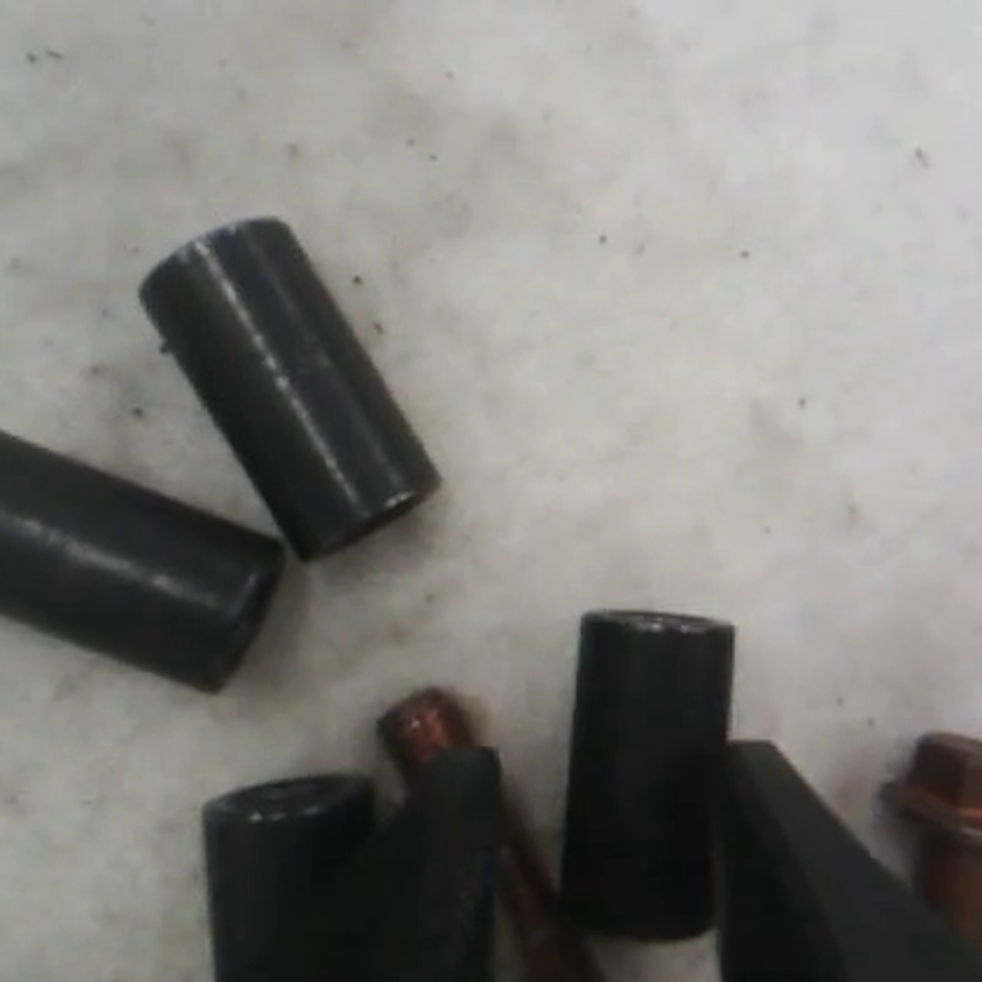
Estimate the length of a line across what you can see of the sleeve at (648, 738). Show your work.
Physical size ~ 3.4 cm
Edges: (632, 938), (659, 615)
Apparent size = sqrt((659 - 632)**2 + (938 - 615)**2) = 324 px
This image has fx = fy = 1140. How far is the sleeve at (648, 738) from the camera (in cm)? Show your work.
Depth = focal length * physical size / apparent size = 1140 * 3.4 / 324 = 12.0 cm
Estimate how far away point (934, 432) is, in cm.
14.3
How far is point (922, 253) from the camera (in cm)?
14.3
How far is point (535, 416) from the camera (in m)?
0.136
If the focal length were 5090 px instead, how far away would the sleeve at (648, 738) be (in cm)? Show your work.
Depth = focal length * physical size / apparent size = 5090 * 3.4 / 324 = 53.4 cm
